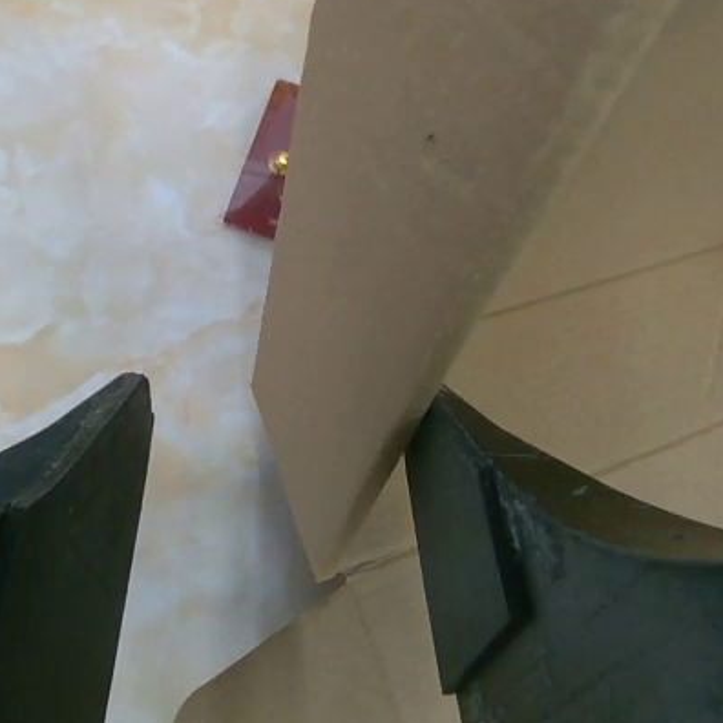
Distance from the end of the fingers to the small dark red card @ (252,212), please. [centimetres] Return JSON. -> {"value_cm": 12.6}
